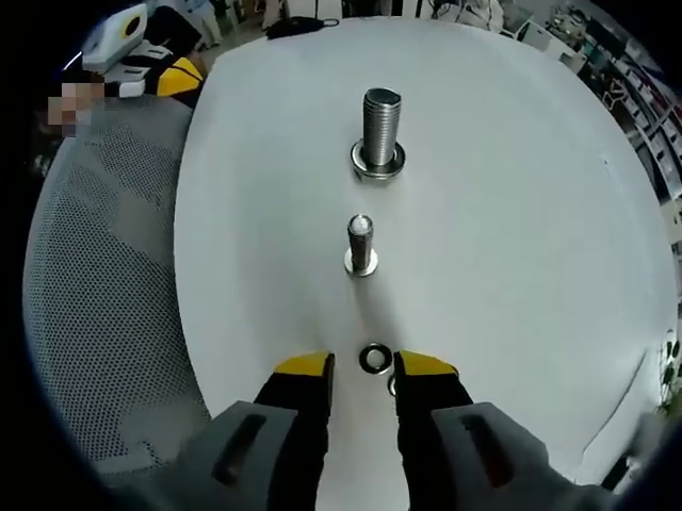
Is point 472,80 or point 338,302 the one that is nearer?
point 338,302

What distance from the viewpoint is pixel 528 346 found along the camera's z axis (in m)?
0.12

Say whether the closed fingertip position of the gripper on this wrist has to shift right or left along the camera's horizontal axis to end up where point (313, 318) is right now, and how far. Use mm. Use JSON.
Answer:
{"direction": "left", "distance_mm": 35}

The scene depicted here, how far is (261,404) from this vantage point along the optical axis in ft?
0.22

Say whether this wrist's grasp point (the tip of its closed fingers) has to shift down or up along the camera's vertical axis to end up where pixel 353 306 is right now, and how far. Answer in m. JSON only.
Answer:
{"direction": "up", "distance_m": 0.025}

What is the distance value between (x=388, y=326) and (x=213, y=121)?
0.898 ft

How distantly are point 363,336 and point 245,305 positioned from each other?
0.08 m

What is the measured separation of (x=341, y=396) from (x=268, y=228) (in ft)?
0.40

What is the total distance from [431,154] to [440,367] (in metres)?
0.15

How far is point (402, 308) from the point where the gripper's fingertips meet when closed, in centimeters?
3.0

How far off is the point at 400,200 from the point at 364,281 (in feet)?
0.20

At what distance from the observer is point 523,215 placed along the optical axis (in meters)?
0.14

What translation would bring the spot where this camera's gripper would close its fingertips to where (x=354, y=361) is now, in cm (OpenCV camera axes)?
(-1.0, 0.8, -0.3)

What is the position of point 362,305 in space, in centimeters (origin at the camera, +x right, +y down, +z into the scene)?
(0.6, 3.0, 13.3)

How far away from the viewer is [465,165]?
15.8cm

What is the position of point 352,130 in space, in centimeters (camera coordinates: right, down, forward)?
(0.0, -10.6, 16.9)

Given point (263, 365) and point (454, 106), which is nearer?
point (263, 365)

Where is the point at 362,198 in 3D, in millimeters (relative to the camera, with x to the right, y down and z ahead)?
(7, -39, 151)

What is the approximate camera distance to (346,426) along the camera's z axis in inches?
4.43

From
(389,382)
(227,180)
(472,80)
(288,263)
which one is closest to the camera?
(389,382)

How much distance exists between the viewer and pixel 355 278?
0.14m

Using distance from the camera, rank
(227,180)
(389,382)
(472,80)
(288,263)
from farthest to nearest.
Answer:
(472,80) → (227,180) → (288,263) → (389,382)

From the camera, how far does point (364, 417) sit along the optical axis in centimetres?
11.4

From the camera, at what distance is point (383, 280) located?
0.14 metres

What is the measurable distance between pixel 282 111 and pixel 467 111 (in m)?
0.19

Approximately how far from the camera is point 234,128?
18.0 centimetres

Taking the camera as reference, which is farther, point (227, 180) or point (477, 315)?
point (227, 180)
